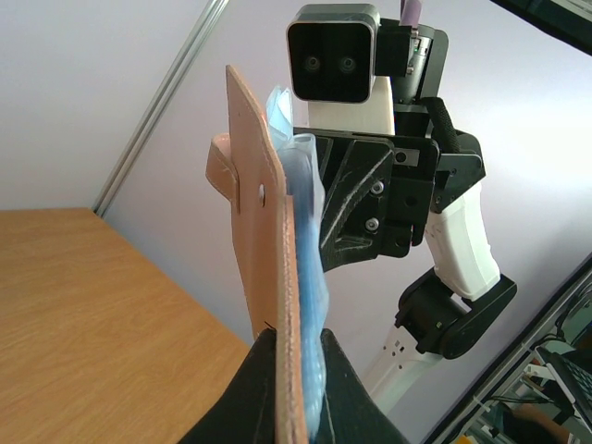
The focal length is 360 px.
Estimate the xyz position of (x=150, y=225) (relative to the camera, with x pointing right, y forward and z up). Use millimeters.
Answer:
(-375, 950, -16)

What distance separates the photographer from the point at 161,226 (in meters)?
0.942

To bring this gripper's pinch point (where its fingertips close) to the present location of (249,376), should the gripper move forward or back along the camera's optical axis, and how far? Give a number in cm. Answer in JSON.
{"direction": "back", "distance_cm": 2.9}

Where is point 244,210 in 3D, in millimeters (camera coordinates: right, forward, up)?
(-19, 139, 3)

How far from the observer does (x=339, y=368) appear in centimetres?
7.0

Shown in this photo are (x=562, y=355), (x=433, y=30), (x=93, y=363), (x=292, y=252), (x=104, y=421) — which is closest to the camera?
(x=292, y=252)

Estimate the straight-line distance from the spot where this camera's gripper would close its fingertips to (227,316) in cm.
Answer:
85.5

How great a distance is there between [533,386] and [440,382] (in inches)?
7.03

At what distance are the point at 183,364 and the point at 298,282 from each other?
2.222 ft

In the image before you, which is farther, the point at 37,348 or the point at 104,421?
the point at 37,348

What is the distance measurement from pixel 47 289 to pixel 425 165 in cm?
68.0

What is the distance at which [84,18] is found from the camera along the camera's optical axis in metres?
0.635

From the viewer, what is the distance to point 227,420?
0.055m

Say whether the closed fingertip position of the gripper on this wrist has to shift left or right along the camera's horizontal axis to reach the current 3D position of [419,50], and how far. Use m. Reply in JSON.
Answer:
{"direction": "right", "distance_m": 0.085}

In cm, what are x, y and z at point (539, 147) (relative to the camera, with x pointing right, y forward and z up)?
(50.1, 72.7, 14.6)

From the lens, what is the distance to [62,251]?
0.740 m

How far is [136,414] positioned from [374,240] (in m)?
0.515

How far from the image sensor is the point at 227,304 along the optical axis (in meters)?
0.906

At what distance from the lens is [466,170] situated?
11.66 inches

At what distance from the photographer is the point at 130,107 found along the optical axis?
2.815 feet

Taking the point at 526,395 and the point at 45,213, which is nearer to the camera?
the point at 526,395

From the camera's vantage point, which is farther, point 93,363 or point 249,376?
point 93,363

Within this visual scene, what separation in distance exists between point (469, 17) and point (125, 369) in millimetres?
934

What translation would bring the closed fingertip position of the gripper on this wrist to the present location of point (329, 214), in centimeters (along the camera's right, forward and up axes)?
(1.5, 5.9, 3.6)

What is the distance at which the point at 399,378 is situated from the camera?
0.474 metres

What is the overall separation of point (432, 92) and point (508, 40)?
2.013 ft

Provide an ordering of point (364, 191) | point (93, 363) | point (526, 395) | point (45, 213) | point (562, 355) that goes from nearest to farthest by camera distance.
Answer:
point (364, 191) → point (93, 363) → point (562, 355) → point (526, 395) → point (45, 213)
